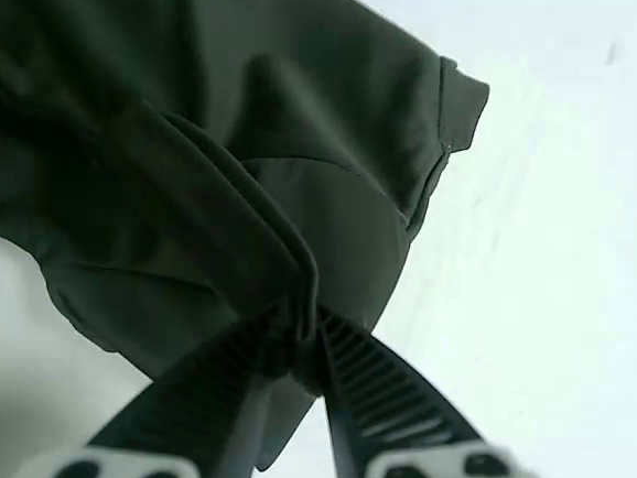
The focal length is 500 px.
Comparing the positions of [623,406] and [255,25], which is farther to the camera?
[623,406]

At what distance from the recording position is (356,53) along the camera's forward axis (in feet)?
0.759

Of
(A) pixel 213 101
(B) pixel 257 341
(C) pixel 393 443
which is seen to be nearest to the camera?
(C) pixel 393 443

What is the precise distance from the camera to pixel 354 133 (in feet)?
0.745

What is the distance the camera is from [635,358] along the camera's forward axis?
0.269 meters

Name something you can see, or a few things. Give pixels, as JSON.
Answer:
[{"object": "cloth", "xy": [218, 166]}]

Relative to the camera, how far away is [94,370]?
0.219 meters

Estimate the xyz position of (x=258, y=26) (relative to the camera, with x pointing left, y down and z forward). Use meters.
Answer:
(0.026, -0.094, 0.222)

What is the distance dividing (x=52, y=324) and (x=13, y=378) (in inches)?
1.06

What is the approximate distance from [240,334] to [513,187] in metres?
0.193

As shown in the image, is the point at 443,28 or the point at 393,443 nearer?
the point at 393,443

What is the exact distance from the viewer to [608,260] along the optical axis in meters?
0.269

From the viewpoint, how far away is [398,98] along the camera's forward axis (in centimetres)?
23.0

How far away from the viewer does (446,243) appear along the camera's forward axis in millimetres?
251

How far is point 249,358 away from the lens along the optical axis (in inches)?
4.28

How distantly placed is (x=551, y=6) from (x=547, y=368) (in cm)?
19.4

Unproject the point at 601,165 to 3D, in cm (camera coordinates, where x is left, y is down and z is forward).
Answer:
(-15.4, -4.0, 27.0)

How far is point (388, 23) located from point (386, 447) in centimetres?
20.5
